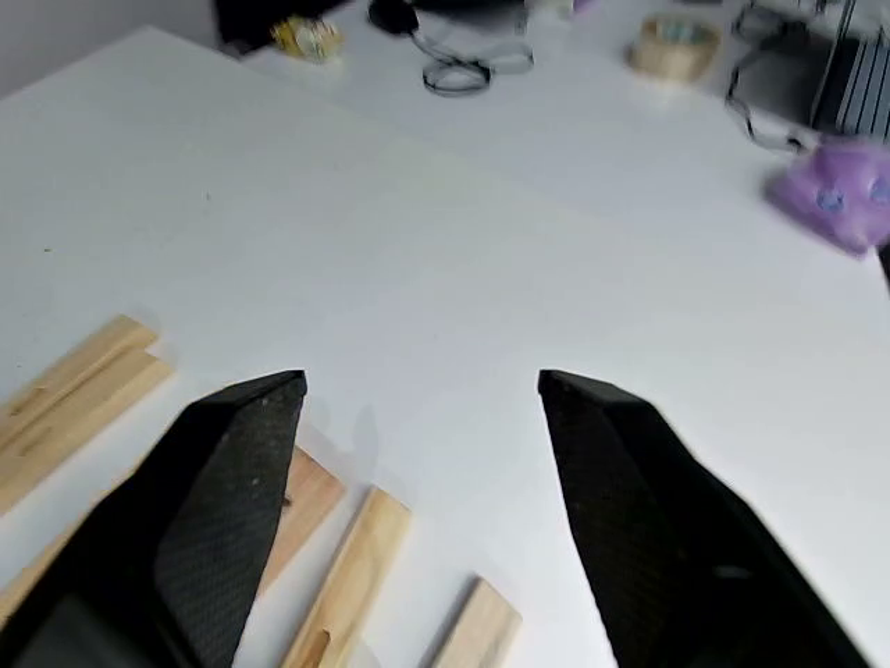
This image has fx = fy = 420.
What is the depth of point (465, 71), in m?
0.645
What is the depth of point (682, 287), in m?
0.433
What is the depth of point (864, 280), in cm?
43.6
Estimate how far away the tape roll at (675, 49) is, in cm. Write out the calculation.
Real size: about 10.8 cm
Opposite edges: (640, 36), (711, 60)
Size in the image = sqrt((711 - 640)^2 + (60 - 36)^2) = 75 px
Distance = focal length * real size / size in the image = 420 * 10.8 / 75 = 60.5 cm
